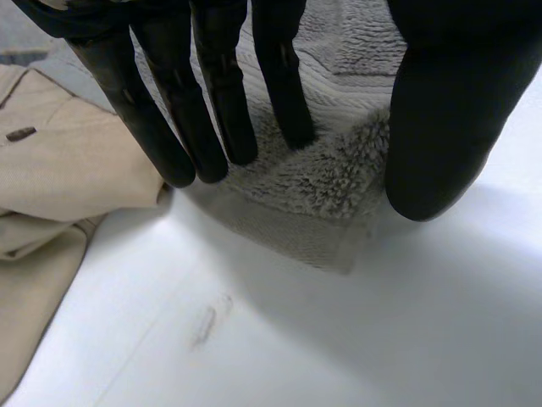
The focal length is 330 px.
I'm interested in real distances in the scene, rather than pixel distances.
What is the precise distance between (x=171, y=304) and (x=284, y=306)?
0.061 m

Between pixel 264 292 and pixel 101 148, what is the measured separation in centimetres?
12.0

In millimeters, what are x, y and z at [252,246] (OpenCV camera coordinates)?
(-9, 19, 158)

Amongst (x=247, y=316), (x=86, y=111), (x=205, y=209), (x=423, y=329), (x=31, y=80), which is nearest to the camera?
(x=423, y=329)

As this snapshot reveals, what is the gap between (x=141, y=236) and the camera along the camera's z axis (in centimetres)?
19.6

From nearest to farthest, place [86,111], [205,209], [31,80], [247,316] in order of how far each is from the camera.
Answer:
1. [247,316]
2. [205,209]
3. [86,111]
4. [31,80]

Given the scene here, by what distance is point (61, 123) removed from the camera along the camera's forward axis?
0.213 m

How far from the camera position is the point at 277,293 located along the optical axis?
14.2 centimetres

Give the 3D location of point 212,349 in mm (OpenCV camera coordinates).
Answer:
(-25, 62, 143)

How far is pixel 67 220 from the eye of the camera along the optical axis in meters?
0.182

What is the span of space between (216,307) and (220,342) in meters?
0.016

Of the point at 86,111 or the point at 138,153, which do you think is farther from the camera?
the point at 86,111

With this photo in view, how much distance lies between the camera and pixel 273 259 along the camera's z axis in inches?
5.90

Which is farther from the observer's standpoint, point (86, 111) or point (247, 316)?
point (86, 111)

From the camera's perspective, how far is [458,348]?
0.351 ft

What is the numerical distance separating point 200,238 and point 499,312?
0.132m

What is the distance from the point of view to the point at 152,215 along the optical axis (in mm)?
199

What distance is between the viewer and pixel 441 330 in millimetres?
111

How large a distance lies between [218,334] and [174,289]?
0.037m

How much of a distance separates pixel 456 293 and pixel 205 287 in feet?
0.347

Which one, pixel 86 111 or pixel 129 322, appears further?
pixel 86 111

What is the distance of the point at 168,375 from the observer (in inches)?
5.76

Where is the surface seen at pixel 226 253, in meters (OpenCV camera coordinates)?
(-0.022, 0.023, 0.163)
